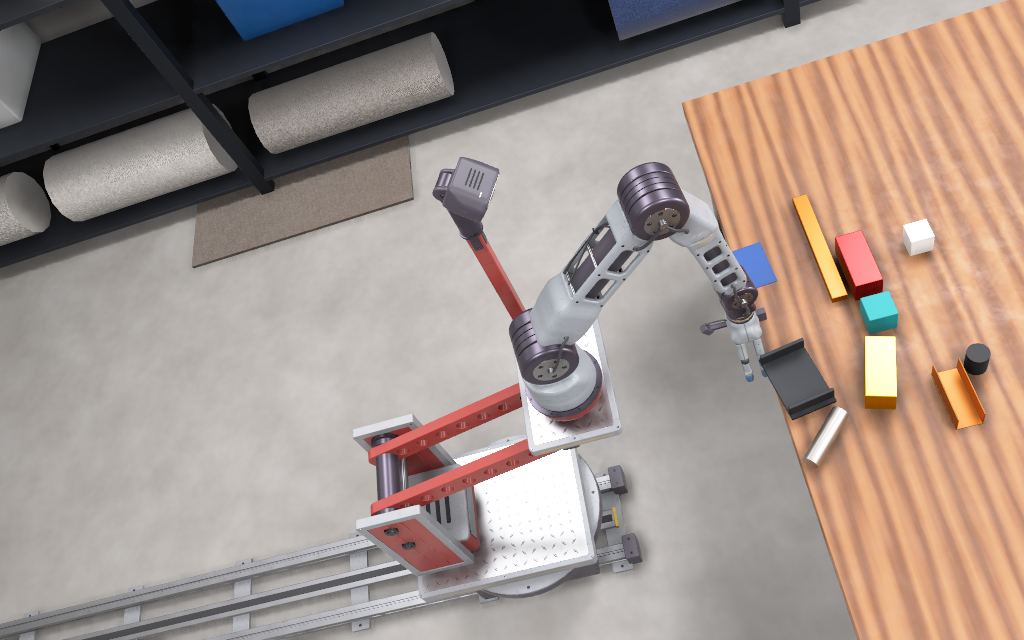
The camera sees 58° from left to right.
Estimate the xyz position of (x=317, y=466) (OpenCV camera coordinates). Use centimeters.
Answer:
(-67.0, 50.5, 318.8)

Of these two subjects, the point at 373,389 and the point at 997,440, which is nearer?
the point at 997,440

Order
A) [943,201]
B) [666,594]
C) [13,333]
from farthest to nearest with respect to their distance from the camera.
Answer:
[13,333] → [666,594] → [943,201]

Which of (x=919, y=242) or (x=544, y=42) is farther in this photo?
(x=544, y=42)

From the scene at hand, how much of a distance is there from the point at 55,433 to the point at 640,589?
240.3 cm

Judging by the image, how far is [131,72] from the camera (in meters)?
3.663

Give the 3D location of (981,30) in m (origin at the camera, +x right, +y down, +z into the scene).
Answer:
(1.179, -0.727, 2.322)

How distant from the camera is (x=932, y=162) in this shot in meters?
2.167

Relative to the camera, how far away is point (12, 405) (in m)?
3.791

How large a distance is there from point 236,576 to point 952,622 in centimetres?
218.3

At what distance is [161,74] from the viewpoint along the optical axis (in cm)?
359.3

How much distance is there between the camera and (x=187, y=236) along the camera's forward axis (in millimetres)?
4005

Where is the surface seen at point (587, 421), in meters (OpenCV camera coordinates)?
(0.166, 0.223, 2.028)

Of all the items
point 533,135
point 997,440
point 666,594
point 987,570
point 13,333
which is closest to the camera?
point 987,570

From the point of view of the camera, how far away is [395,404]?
10.579 feet

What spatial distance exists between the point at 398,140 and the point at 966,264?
2.472 meters

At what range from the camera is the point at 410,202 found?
370.9 centimetres

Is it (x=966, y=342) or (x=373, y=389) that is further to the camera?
(x=373, y=389)

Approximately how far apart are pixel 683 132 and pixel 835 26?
0.718m

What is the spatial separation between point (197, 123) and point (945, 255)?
9.524 ft

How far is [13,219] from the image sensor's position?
13.016 ft

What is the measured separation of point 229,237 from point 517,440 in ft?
6.061

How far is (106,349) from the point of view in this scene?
3.795 meters
